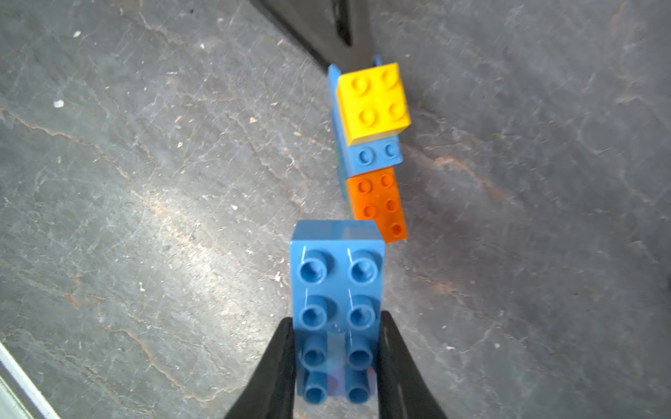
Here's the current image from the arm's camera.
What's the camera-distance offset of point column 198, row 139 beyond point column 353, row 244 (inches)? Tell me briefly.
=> It's 5.3 in farther away.
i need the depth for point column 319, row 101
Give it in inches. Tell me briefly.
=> 8.6 in, roughly.
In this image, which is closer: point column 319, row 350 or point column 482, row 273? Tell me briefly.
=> That's point column 319, row 350.
